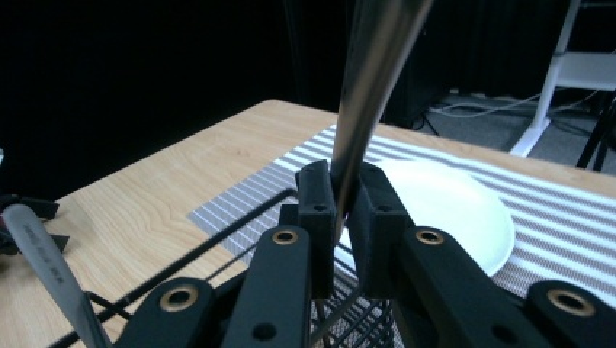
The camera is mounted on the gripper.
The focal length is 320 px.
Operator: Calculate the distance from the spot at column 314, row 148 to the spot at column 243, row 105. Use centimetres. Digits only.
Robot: 100.3
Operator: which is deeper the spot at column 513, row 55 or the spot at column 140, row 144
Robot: spot at column 513, row 55
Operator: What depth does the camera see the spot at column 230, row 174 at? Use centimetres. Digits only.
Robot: 47.4
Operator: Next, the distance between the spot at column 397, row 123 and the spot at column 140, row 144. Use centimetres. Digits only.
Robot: 121.6
